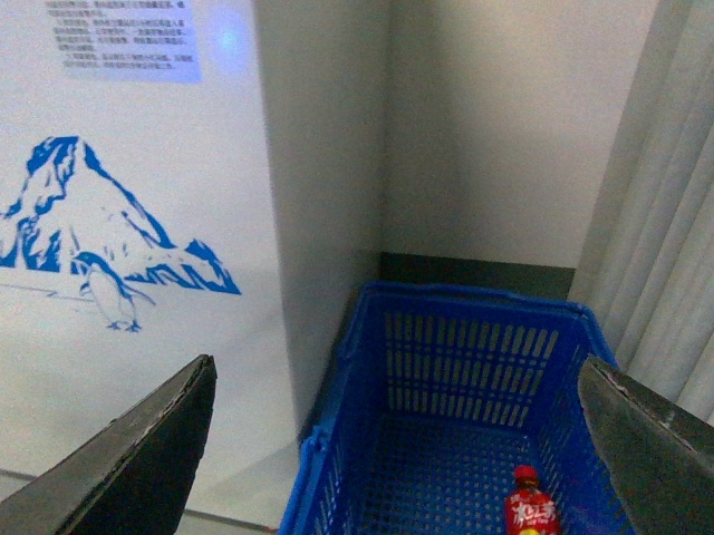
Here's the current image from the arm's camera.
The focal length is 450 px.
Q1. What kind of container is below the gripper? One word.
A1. Crate

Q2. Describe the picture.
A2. A gripper's two dark fingers are above a blue plastic crate with a small red bottle in it, beside a white panel printed with a blue mountain and penguin.

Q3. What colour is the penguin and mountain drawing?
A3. The drawing is blue.

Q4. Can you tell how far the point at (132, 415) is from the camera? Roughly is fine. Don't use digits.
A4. Three inches

